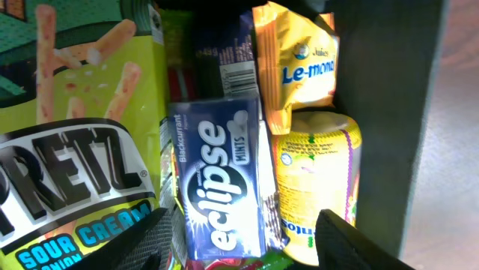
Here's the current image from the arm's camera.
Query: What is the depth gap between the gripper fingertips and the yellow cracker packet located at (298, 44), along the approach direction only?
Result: about 2.1 inches
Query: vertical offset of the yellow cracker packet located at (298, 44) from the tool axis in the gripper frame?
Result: up: 2.4 inches
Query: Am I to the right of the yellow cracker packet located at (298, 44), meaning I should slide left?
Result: no
